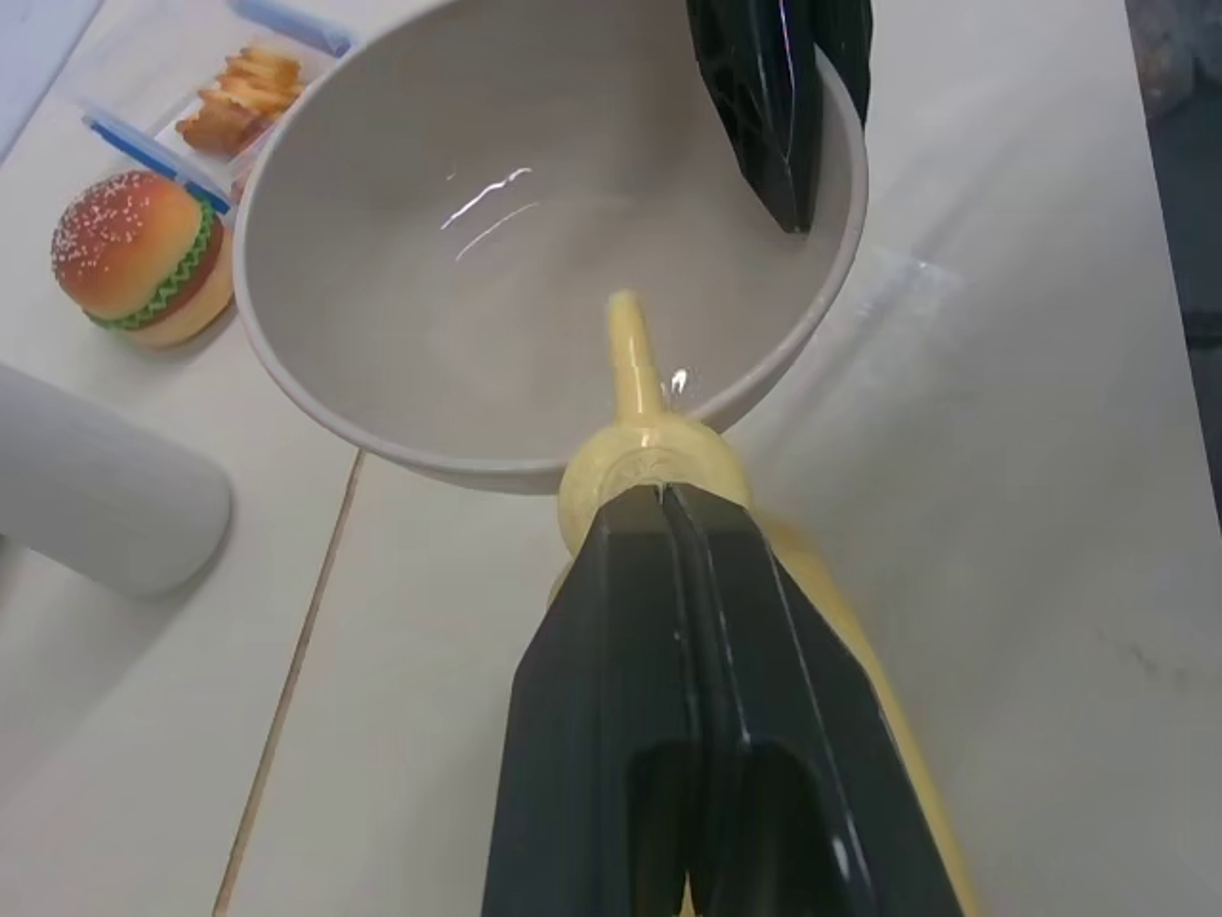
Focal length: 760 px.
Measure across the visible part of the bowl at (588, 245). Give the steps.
True size ≈ 12.3 cm
Endpoints: (237, 245), (856, 245)
Size in pixels = 856 − 237 = 619 px
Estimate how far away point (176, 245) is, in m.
0.399
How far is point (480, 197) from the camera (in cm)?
19.7
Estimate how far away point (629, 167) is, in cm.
18.9
